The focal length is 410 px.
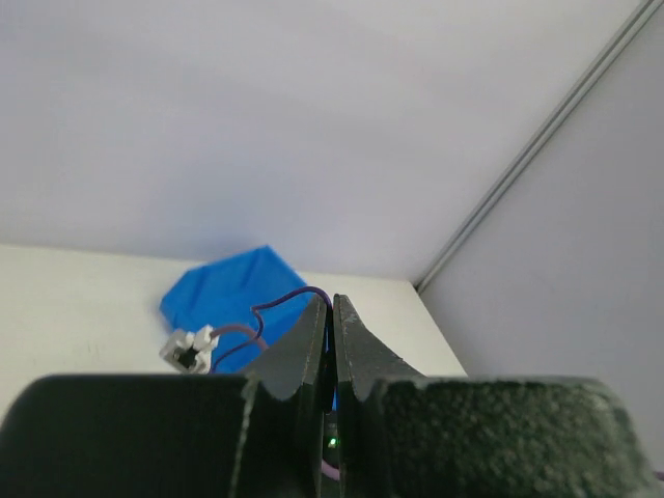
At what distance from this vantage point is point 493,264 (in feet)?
3.483

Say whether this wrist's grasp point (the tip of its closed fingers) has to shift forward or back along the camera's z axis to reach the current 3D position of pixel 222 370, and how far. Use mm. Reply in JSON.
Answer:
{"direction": "forward", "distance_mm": 517}

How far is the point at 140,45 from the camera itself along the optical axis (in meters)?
0.565

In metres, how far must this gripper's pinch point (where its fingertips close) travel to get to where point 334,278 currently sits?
0.923

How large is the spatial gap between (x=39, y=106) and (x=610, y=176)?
1037 mm

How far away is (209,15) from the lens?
1.863ft

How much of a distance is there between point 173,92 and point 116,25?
11.2 cm

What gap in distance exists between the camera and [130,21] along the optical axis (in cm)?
54.1

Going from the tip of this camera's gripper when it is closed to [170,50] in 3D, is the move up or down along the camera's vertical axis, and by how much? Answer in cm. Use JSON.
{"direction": "up", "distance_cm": 31.3}

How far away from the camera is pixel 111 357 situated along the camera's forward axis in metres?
0.645

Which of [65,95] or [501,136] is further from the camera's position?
[501,136]

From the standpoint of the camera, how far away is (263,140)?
0.735 meters

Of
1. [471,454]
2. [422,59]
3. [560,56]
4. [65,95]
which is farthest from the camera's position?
[560,56]

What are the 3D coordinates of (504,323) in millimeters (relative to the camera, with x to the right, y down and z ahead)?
(427, 170, 1018)

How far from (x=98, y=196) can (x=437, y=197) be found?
736 millimetres

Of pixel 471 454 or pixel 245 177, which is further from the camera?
pixel 245 177

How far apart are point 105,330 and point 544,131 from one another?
1014 millimetres

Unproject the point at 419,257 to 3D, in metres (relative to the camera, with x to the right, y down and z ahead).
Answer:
(0.243, 0.007, 1.166)

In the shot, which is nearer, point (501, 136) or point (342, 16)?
point (342, 16)

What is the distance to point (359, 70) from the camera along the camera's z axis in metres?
0.702

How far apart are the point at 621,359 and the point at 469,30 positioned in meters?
0.695

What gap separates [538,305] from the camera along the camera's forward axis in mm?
949

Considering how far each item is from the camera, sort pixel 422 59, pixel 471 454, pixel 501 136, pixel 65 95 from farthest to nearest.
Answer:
pixel 501 136 > pixel 422 59 > pixel 65 95 > pixel 471 454

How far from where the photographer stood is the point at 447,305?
1172 millimetres

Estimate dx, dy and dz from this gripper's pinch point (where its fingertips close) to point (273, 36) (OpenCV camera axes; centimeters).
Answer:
(-9.2, -35.0, 46.7)

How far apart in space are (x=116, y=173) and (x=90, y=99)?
5.17 inches

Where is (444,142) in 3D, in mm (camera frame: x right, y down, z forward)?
(241, -247, 888)
